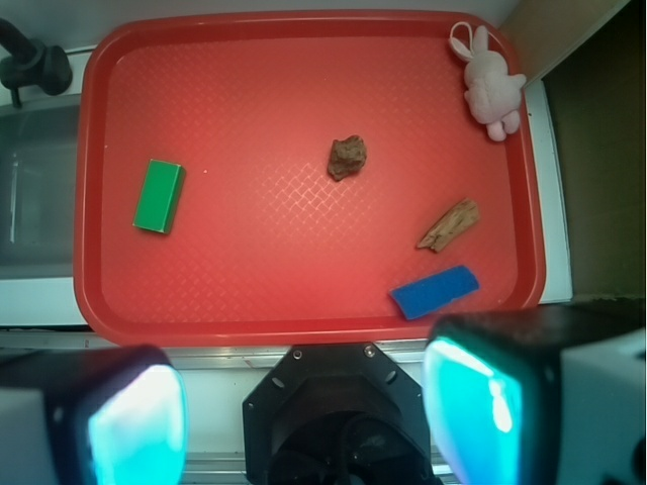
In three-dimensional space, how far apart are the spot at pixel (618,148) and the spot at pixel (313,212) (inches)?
Close to 10.2 inches.
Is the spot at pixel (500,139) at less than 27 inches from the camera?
Yes.
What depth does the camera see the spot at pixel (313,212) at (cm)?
Its depth is about 29.7 centimeters.
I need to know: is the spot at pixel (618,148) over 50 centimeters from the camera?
No.
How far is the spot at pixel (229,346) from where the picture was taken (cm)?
27.6 centimeters.
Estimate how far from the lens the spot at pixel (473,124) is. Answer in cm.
Roughly 30.7 centimeters.
